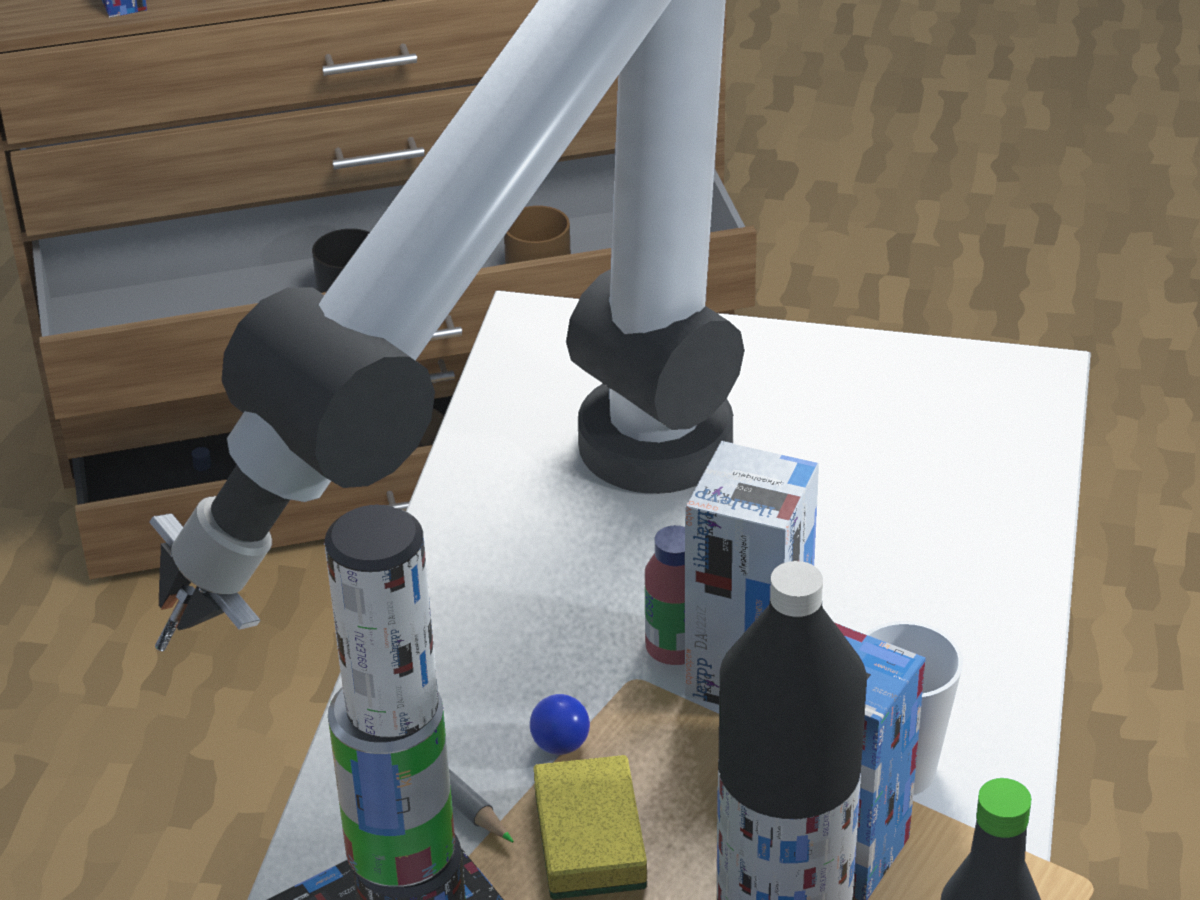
[request] Distance of the sponge at pixel (590,827) from camera < 2.9m?
(A) Yes
(B) No
[reply] (A) Yes
[request] Which is the far one, the ball at pixel (559,724) or the spot at (781,447)?
(A) the ball at pixel (559,724)
(B) the spot at (781,447)
[reply] (B) the spot at (781,447)
[request] Find the distance between the bolt at pixel (175,617) and the camera.
(A) 0.43m
(B) 0.85m
(C) 1.68m
[reply] (C) 1.68m
[request] So how far away from us is the spot at (443,686) in this picture?
(A) 1.76m
(B) 0.47m
(C) 0.91m
(D) 3.41m
[reply] (A) 1.76m
[request] Straight-line distance, the ball at pixel (559,724) to the spot at (624,475)?
(A) 0.16m
(B) 0.30m
[reply] (B) 0.30m
